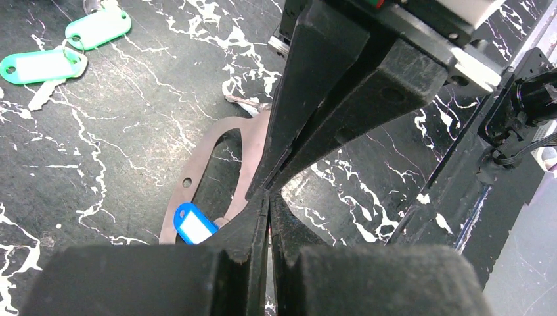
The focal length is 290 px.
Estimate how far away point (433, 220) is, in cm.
30.5
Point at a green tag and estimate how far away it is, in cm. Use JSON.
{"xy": [107, 24], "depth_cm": 22.0}
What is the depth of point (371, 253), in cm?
3.3
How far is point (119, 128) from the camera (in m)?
0.215
